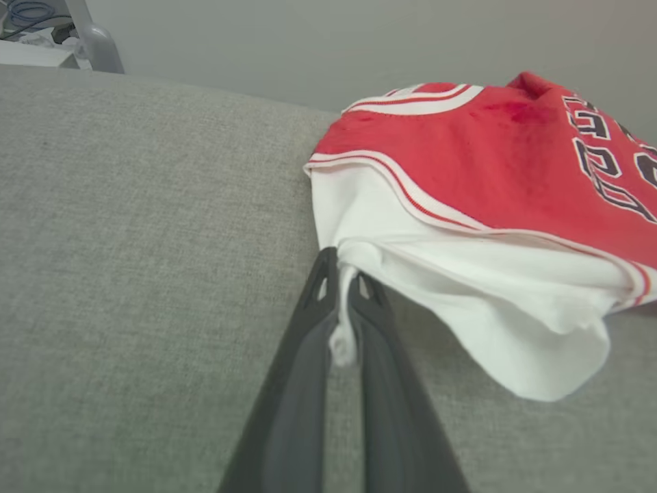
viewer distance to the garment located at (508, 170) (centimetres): 17.7
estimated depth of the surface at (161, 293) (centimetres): 12.8
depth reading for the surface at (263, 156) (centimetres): 18.4
